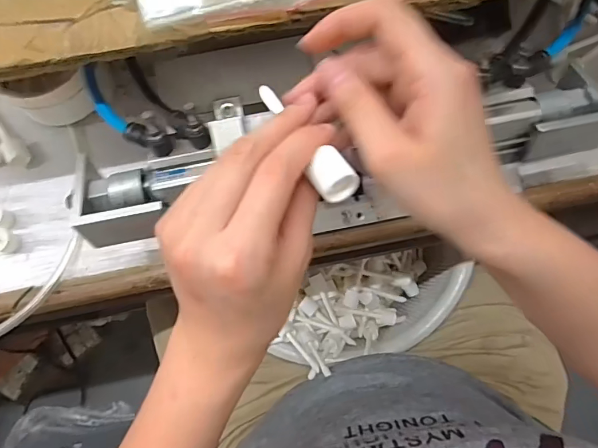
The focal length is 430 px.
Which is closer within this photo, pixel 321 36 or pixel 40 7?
pixel 321 36

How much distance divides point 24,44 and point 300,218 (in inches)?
7.96

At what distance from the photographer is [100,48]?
24.9cm

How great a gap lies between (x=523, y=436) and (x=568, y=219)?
1.713 ft

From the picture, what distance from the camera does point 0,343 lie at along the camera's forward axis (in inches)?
35.63

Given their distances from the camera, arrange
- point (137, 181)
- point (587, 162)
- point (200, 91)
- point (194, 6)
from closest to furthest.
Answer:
1. point (194, 6)
2. point (137, 181)
3. point (200, 91)
4. point (587, 162)

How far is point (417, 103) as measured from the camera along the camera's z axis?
18.8 centimetres

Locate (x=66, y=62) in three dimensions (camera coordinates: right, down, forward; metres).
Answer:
(-0.141, -0.099, 0.252)

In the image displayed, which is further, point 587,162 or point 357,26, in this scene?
point 587,162

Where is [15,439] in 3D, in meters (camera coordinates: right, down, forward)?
(-0.408, 0.308, 0.631)

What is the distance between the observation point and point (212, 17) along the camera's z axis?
240 millimetres

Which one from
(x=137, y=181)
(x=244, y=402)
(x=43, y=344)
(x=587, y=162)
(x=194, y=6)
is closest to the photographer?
(x=194, y=6)

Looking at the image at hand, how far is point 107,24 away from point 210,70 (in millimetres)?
110

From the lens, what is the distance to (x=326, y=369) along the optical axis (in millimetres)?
464

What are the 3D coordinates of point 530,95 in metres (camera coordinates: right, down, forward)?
(0.161, -0.090, 0.297)

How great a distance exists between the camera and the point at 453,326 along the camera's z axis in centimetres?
51.3

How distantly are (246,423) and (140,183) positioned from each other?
29.4 cm

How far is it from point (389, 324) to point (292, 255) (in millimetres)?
391

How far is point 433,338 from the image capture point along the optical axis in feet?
1.707

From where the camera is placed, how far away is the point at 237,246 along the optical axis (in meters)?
0.170

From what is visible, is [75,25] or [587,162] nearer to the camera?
[75,25]

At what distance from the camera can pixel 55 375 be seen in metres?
0.969

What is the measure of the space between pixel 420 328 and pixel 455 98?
402mm
